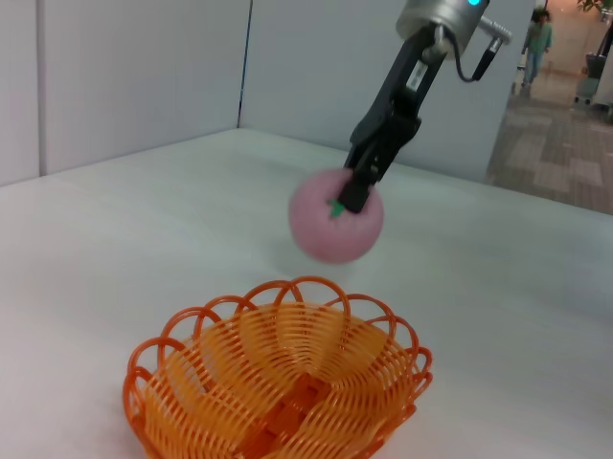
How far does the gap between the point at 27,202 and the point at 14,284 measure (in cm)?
14.9

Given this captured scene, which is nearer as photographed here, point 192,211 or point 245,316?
point 245,316

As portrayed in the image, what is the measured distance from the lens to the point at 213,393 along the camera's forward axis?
285 mm

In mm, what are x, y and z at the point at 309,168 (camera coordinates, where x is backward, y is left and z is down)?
(-735, -12, -80)

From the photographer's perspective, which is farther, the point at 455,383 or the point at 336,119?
the point at 336,119

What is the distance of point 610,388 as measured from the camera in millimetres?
364

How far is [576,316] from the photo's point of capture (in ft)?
1.485

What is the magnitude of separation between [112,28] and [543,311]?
19.24 inches

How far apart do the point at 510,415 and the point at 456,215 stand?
1.126 feet

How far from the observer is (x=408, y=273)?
0.479 meters

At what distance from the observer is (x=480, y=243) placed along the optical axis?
0.571 m

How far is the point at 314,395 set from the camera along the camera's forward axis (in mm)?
307

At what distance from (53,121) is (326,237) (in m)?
0.315

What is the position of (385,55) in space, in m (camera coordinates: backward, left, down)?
(-0.793, -0.115, -0.239)

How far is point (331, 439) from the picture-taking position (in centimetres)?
27.8

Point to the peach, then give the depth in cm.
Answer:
[330, 225], 41.4 cm

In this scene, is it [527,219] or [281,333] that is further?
[527,219]

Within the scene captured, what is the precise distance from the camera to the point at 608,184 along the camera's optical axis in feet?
8.102

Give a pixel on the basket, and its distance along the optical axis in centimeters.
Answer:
(279, 383), 30.7 centimeters
